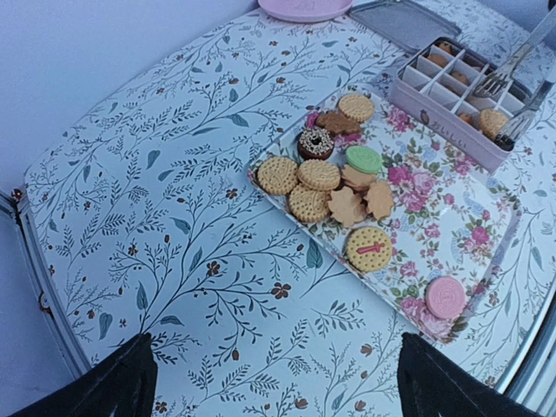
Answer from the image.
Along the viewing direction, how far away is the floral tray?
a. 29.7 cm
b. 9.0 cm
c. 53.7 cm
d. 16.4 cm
a
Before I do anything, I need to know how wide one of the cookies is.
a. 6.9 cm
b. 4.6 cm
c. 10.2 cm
b
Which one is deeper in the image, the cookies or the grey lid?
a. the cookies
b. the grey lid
b
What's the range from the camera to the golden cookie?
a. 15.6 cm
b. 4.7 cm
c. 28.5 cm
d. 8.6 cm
c
